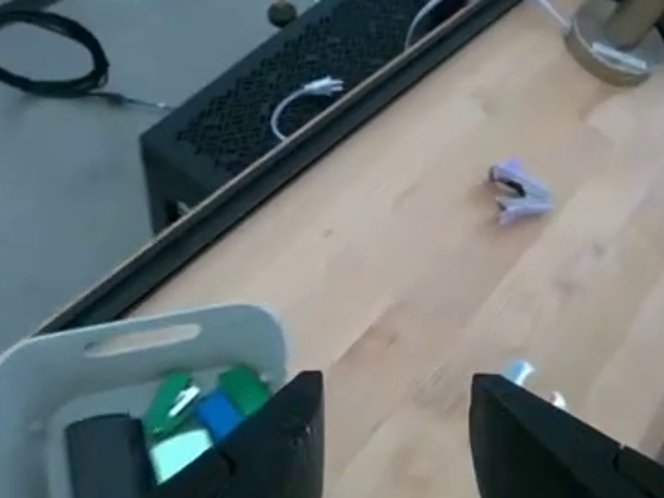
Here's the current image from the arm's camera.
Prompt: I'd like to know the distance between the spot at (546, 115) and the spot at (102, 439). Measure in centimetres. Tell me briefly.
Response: The straight-line distance between the spot at (546, 115) and the spot at (102, 439) is 44.0 centimetres.

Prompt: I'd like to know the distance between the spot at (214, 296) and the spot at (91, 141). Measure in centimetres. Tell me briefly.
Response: The straight-line distance between the spot at (214, 296) and the spot at (91, 141) is 116.4 centimetres.

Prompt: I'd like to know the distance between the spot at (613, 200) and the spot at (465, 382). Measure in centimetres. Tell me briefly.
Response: The straight-line distance between the spot at (613, 200) and the spot at (465, 382) is 22.1 centimetres.

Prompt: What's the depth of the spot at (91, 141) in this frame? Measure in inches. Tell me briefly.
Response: Relative to the camera, the spot at (91, 141) sits at a depth of 55.4 inches.

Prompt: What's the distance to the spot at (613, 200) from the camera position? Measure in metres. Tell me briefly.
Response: Relative to the camera, the spot at (613, 200) sits at a depth of 0.496 metres.

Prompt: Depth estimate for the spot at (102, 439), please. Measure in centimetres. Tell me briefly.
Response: The spot at (102, 439) appears at a camera distance of 27.7 centimetres.

